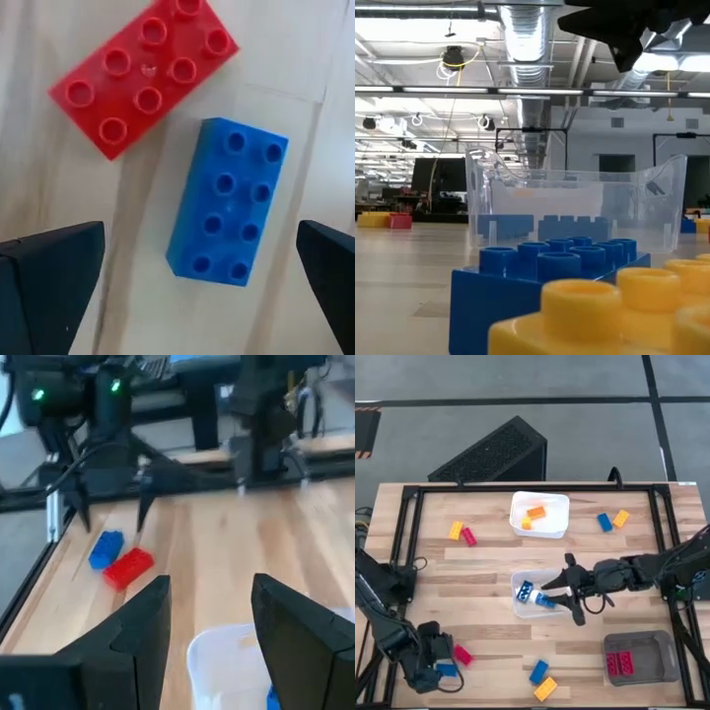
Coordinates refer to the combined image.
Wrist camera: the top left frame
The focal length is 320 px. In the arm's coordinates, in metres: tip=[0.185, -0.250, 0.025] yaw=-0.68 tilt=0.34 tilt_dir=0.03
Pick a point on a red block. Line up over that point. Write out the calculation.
Red block: at (144, 73)
Where the gripper would land: (186, 221)
Offset right in the image ≈ -0.017 m
Offset up in the image ≈ 0.056 m
Image right, in the arm's axes = (cos(yaw), sin(yaw)) = (cos(-0.68), sin(-0.68)) = (0.778, -0.629)
Image up, in the arm's axes = (-sin(yaw), cos(yaw)) = (0.629, 0.778)
Move = offset right × image right + offset up × image up = -0.017 × (0.778, -0.629) + 0.056 × (0.629, 0.778) = (0.022, 0.054) m
Goal = tip + move = (0.185, -0.250) + (0.022, 0.054) = (0.207, -0.196) m
Length of the move = √(0.022² + 0.054²) = 0.058 m
Lined up to begin with (within 0.02 m)? 0.058 ≥ 0.02, so no
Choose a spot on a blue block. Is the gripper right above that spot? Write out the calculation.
Blue block: at (228, 201)
Where the gripper would land: (186, 221)
Offset right in the image ≈ 0.017 m
Offset up in the image ≈ 0.007 m
Image right, in the arm's axes = (cos(yaw), sin(yaw)) = (cos(-0.68), sin(-0.68)) = (0.778, -0.629)
Image up, in the arm's axes = (-sin(yaw), cos(yaw)) = (0.629, 0.778)
Move = offset right × image right + offset up × image up = 0.017 × (0.778, -0.629) + 0.007 × (0.629, 0.778) = (0.018, -0.005) m
Goal = tip + move = (0.185, -0.250) + (0.018, -0.005) = (0.203, -0.255) m
Length of the move = √(0.018² + (-0.005)²) = 0.019 m
Lined up (within 0.02 m)? 0.019 < 0.02, so yes
